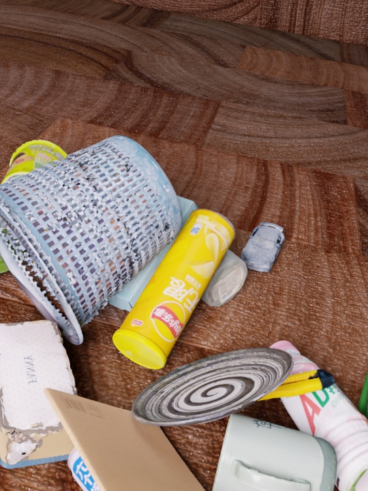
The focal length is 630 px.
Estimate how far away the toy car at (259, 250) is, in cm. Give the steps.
Edges: (274, 223), (251, 270)
True size across the view ≈ 8.4 cm
Apparent size = √((274 − 251)² + (270 − 223)²) = 52 px
Depth = focal length × true size ÷ apparent size = 630 × 8.4 ÷ 52 = 101.8 cm
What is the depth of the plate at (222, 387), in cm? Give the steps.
Edges: (132, 414), (291, 361)
True size across the view ≈ 17.8 cm
Apparent size = √((291 − 132)² + (414 − 361)²) = 168 px
Depth = focal length × true size ÷ apparent size = 630 × 17.8 ÷ 168 = 66.8 cm
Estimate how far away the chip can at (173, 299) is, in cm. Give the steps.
Edges: (214, 211), (132, 361)
True size across the view ≈ 21.7 cm
Apparent size = √((214 − 132)² + (361 − 211)²) = 171 px
Depth = focal length × true size ÷ apparent size = 630 × 21.7 ÷ 171 = 79.9 cm
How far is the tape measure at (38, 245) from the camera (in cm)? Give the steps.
Edges: (30, 230), (43, 260)
True size across the view ≈ 4.8 cm
Apparent size = √((43 − 30)² + (260 − 230)²) = 33 px
Depth = focal length × true size ÷ apparent size = 630 × 4.8 ÷ 33 = 91.6 cm
